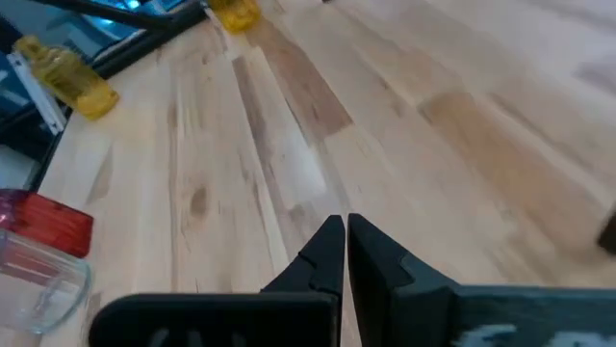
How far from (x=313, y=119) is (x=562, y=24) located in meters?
0.205

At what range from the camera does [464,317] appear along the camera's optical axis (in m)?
0.036

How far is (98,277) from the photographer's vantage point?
0.889ft

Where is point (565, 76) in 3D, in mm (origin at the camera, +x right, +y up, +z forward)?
(168, 65, 207)

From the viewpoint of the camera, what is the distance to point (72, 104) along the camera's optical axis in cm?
47.0

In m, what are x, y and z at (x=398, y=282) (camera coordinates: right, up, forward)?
(0.017, -0.021, 0.061)

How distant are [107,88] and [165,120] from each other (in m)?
0.179

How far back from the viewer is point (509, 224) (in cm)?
16.7

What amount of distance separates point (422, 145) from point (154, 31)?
57.3cm

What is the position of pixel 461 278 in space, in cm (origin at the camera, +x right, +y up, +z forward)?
(7.6, -5.4, 16.1)

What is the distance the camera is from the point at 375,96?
269 mm

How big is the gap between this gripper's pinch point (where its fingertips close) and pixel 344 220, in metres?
0.093

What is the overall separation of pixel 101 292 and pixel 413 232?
0.840 ft

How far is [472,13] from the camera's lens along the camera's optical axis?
0.284 meters

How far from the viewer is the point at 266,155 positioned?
0.279 m

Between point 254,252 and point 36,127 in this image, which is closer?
point 254,252

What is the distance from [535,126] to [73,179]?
496 mm

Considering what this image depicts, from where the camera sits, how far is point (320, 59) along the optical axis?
337 millimetres

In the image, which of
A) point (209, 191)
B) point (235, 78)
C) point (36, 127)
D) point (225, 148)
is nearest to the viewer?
point (209, 191)

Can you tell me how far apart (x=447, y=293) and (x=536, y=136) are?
0.640 feet

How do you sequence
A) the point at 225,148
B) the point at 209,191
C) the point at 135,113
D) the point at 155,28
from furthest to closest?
1. the point at 155,28
2. the point at 135,113
3. the point at 225,148
4. the point at 209,191

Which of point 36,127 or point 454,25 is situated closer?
point 454,25

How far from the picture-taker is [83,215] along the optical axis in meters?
0.317

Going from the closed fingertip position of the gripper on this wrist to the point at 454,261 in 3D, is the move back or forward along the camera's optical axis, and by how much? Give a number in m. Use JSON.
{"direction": "forward", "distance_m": 0.057}

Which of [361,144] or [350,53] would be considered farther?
[350,53]

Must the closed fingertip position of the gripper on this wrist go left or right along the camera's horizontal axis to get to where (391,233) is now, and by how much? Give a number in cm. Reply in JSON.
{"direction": "right", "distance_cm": 3.7}

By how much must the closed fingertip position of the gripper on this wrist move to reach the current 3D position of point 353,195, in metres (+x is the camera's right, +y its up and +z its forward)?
(0.017, 0.004, 0.108)
